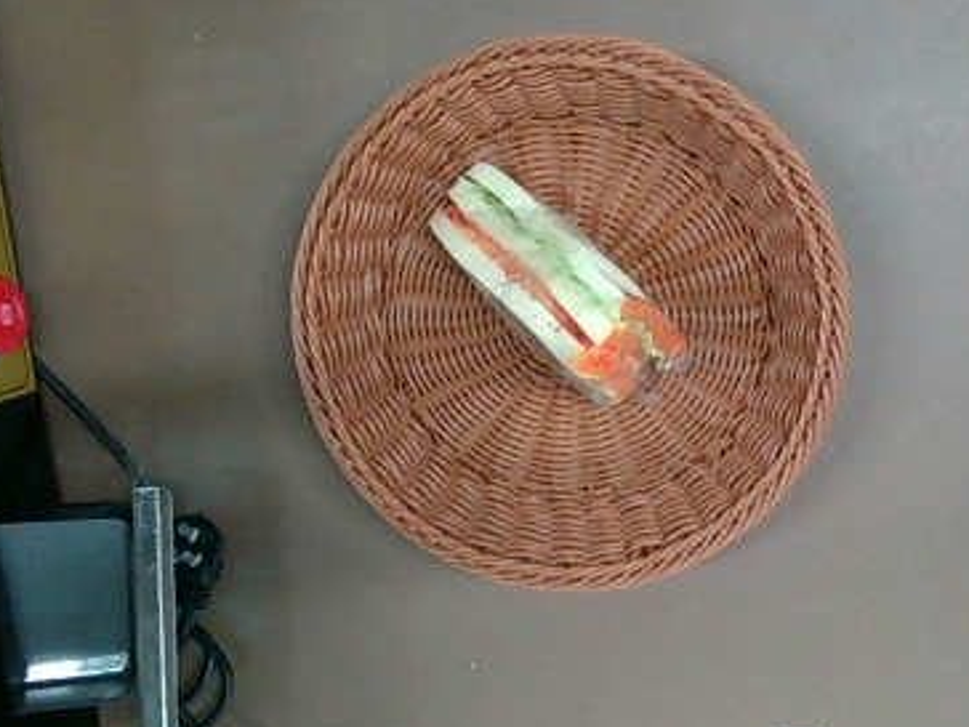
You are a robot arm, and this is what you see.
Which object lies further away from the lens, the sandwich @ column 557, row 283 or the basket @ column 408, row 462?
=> basket
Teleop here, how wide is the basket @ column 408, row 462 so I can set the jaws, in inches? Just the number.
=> 11.5
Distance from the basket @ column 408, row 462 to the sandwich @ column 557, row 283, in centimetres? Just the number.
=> 16.4
